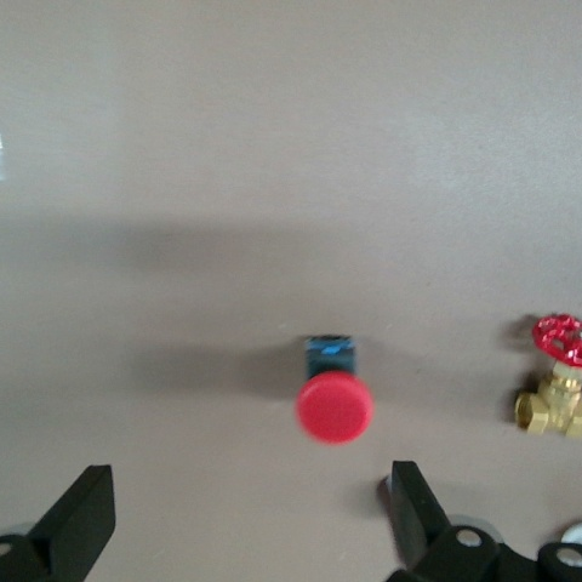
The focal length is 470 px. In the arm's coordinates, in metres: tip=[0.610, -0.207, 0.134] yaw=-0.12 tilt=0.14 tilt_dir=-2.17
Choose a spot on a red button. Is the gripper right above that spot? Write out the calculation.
Red button: pixel (335, 406)
Spot straight below the gripper: (284, 343)
Error right in the image ≈ 0.030 m
Error up in the image ≈ -0.007 m
Image right, in the arm's axes = (cos(yaw), sin(yaw)) = (cos(-0.12), sin(-0.12)) = (0.993, -0.120)
Image up, in the arm's axes = (-sin(yaw), cos(yaw)) = (0.120, 0.993)
Move = error right · image right + error up · image up = 0.030 · (0.993, -0.120) + (-0.007) · (0.120, 0.993) = (0.029, -0.011) m
Target = tip + move = (0.610, -0.207) + (0.029, -0.011) = (0.639, -0.218) m
Length of the move = √(0.029² + (-0.011)²) = 0.031 m
Lined up (within 0.02 m)? 0.031 ≥ 0.02, so no
